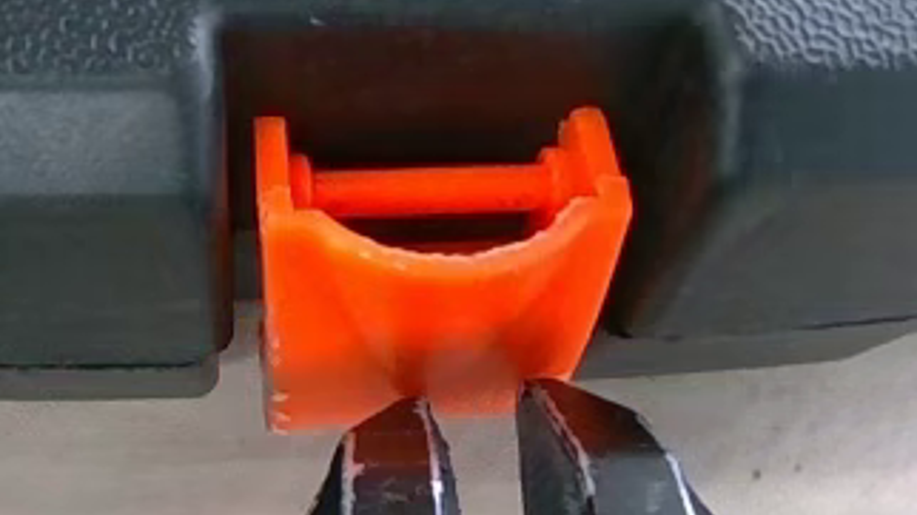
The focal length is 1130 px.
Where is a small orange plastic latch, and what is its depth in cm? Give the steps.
Pixel: (377, 325)
Opposite edges: (262, 273), (612, 264)
Size in the image = sqrt((612 - 262)^2 + (273 - 264)^2) = 350 px
True size ≈ 2.7 cm
Depth = focal length * true size / size in the image = 1130 * 2.7 / 350 = 8.7 cm
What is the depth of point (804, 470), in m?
0.137
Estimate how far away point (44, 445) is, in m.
0.133
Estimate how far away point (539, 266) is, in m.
0.082
